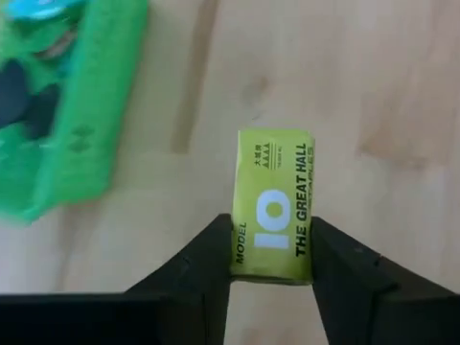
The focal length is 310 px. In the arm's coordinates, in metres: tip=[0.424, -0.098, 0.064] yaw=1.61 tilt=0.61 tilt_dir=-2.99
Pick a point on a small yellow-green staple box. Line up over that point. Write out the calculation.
Small yellow-green staple box: at (274, 201)
Spot straight below the gripper: (269, 229)
Gap right in the picture ≈ 0.001 m
Gap up in the picture ≈ 0.007 m
Picture right, in the arm's axes = (cos(yaw), sin(yaw)) = (cos(1.61), sin(1.61)) = (-0.039, 0.999)
Picture up, in the arm's axes = (-sin(yaw), cos(yaw)) = (-0.999, -0.039)
Move = gap right × picture right + gap up × picture up = 0.001 × (-0.039, 0.999) + 0.007 × (-0.999, -0.039) = (-0.007, 0.001) m
Goal = tip + move = (0.424, -0.098) + (-0.007, 0.001) = (0.417, -0.097) m
Length of the move = √((-0.007)² + 0.001²) = 0.007 m
Already lined up (within 0.02 m)? 0.007 < 0.02, so yes
